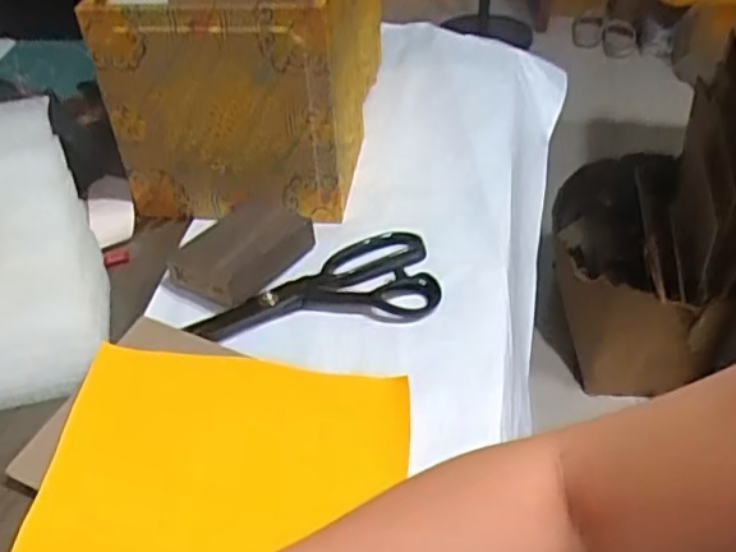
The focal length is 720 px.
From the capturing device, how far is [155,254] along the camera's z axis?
1.931 ft

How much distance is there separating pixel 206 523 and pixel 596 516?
0.214m

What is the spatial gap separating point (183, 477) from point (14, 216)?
0.213m

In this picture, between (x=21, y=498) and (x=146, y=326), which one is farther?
(x=146, y=326)

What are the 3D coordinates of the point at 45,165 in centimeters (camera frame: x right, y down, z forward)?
(-21.5, -7.3, 48.0)

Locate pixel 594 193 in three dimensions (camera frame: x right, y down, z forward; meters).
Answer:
(0.452, -0.162, 1.482)

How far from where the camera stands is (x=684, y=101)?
7.860 feet

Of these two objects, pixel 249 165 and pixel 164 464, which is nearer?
pixel 164 464

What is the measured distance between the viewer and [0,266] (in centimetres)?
48.6

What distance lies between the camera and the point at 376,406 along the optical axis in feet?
1.455

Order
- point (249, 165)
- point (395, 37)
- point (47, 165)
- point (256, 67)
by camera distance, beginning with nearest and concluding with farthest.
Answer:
point (47, 165), point (256, 67), point (249, 165), point (395, 37)

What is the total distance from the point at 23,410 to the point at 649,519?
392mm

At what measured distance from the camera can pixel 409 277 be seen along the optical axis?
1.811 feet

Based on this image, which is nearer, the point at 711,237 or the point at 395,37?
the point at 395,37

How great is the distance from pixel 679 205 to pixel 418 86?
62.9cm

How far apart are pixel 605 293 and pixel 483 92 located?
23.29 inches

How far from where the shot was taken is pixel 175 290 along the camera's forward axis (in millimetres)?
556

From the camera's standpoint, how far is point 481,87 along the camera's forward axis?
837mm

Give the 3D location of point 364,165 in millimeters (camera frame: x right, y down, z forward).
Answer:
(-4, -103, 689)

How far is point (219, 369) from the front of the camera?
47.1 cm

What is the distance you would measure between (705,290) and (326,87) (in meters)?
0.872

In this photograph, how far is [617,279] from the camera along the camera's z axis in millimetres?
1277

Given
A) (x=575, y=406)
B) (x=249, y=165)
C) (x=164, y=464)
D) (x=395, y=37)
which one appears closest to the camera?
(x=164, y=464)
